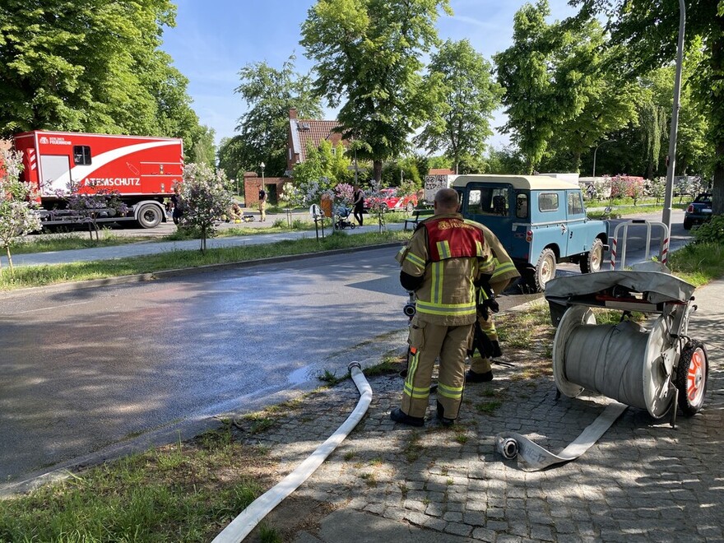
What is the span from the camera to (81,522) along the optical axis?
274cm

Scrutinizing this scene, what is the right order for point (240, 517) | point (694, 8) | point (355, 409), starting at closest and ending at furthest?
point (240, 517) → point (355, 409) → point (694, 8)

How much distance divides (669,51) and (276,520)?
16800mm

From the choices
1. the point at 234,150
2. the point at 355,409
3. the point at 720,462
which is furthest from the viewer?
the point at 234,150

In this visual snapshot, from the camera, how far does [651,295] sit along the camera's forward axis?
3.94m

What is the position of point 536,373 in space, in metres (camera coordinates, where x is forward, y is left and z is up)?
(5.23, -1.68, -0.98)

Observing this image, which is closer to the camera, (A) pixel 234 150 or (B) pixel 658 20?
(B) pixel 658 20

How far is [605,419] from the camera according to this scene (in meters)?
4.11

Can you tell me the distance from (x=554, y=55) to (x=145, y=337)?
127 feet

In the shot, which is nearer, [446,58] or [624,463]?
[624,463]

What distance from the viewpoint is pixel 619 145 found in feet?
217

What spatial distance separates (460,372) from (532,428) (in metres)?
0.67

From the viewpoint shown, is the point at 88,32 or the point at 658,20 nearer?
the point at 658,20

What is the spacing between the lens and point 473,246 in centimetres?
410

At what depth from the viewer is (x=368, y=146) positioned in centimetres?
3138

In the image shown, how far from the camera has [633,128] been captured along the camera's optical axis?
64312 mm

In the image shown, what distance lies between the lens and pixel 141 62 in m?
31.0

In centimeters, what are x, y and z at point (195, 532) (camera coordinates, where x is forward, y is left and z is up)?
(274, 84, -131)

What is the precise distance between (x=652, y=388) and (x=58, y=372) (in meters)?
5.61

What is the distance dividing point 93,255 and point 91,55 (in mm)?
14526

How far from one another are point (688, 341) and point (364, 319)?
181 inches

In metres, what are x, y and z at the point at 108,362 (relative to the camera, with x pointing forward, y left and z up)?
(6.10, 2.84, -1.02)

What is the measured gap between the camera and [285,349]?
659 cm
